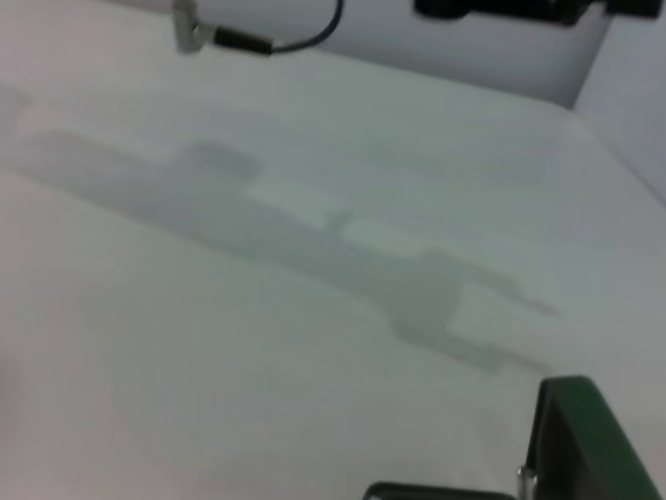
Q: Compute the depth of the spot at pixel column 495, row 133 in camera coordinates.
A: 63.6 cm
Q: How far away from the viewer does the spot at pixel column 55, row 156 sit?
A: 42.8 cm
Q: the spot at pixel column 111, row 203 further than 80 cm from cam
A: no
Q: What's the range from the camera to the spot at pixel column 359, row 232?
A: 45.3 cm
Q: Distance from camera to the spot at pixel column 357, row 292: does it exceed 70 cm?
A: no
Q: Range to the spot at pixel column 235, row 321?
A: 36.0 cm
Q: Camera distance of the spot at pixel column 55, row 282?
A: 34.9 cm
